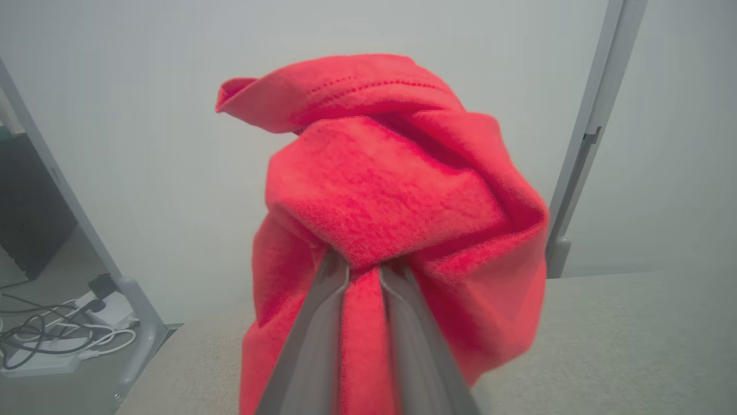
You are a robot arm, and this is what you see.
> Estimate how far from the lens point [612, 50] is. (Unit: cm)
46.9 cm.
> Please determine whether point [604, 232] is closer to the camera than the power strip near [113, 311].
Yes.
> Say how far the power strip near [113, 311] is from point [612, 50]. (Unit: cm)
144.4 cm.
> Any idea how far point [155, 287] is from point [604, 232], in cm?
108.4 cm.
